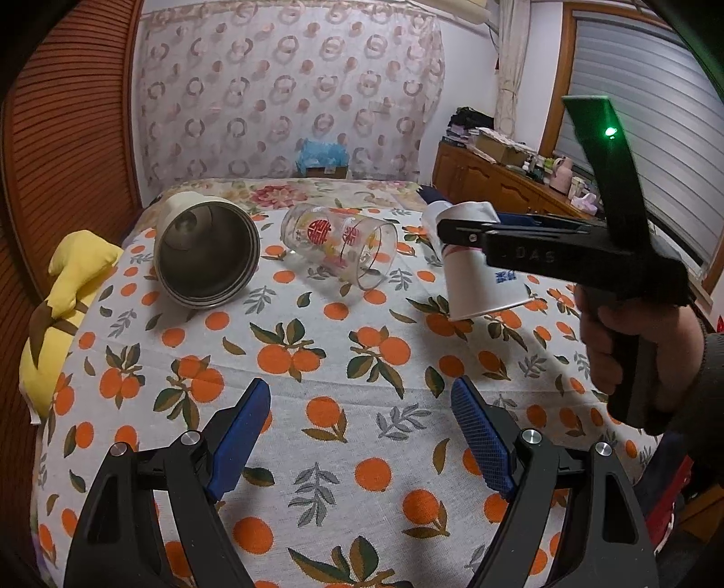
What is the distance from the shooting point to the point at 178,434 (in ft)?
0.43

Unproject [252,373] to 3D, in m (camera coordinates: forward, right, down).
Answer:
(0.177, -0.075, 0.045)

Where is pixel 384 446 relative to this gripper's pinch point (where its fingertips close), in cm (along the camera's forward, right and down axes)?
(2.1, 1.4, 4.8)

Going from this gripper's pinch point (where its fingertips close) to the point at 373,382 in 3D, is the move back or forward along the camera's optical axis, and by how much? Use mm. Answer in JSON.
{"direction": "forward", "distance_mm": 56}

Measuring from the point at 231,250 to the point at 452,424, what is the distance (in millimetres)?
238

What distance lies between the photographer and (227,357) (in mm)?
183

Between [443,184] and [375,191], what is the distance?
1101mm

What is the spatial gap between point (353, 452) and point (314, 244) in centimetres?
17.5

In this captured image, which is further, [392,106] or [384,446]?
[392,106]

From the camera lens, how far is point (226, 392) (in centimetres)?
16.2

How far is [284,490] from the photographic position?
0.12m

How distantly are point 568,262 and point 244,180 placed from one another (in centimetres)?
147.6

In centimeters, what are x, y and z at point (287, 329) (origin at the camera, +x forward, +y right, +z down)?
(21.2, -5.9, 1.7)

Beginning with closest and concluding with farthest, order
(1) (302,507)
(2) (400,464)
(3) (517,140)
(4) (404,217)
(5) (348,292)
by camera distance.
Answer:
1. (1) (302,507)
2. (2) (400,464)
3. (5) (348,292)
4. (4) (404,217)
5. (3) (517,140)

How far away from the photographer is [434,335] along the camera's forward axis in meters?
0.23

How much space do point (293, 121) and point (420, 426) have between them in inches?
84.46

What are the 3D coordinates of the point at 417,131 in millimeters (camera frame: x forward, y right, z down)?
(1887, 448, -1423)

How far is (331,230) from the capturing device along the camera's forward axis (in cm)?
23.5

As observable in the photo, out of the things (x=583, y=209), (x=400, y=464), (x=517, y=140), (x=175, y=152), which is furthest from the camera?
(x=517, y=140)

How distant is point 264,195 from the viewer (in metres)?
1.13

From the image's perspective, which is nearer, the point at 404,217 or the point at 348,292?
the point at 348,292

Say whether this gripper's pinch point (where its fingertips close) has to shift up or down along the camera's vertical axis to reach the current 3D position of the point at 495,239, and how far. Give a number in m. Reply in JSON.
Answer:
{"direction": "up", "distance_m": 0.071}

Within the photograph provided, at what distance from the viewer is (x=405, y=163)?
205.4 centimetres

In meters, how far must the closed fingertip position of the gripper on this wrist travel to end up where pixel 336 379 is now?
0.06

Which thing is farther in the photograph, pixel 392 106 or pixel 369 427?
pixel 392 106

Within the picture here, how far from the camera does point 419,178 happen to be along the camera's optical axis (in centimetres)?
223.7

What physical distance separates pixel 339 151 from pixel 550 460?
2.18m
